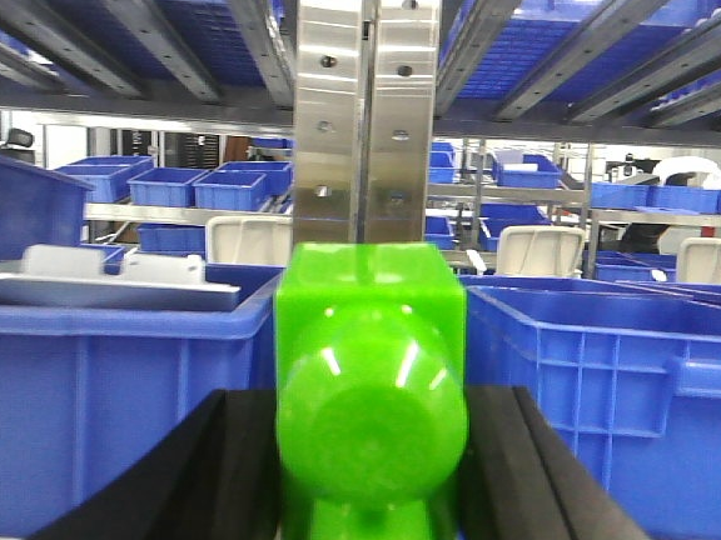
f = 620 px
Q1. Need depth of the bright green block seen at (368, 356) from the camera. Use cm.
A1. around 8.7 cm

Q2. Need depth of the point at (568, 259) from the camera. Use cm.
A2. around 276.5 cm

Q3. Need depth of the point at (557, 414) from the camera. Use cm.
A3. around 45.4 cm

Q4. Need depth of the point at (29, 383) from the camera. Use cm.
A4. around 39.5 cm

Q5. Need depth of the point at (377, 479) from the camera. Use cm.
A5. around 8.9 cm

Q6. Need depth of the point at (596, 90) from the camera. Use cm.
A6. around 101.5 cm

